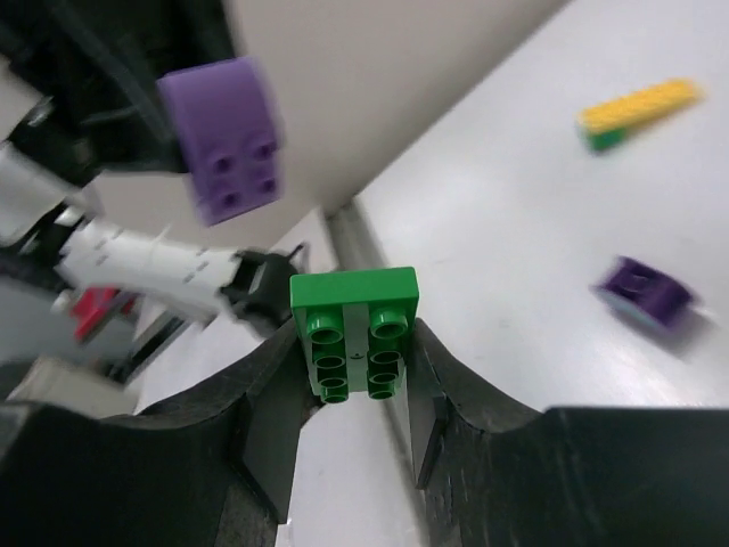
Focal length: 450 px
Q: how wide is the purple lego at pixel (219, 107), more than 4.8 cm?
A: no
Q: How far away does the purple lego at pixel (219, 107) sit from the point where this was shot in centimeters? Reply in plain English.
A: Roughly 14.9 cm.
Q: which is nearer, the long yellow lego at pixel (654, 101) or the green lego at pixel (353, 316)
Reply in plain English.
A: Looks like the green lego.
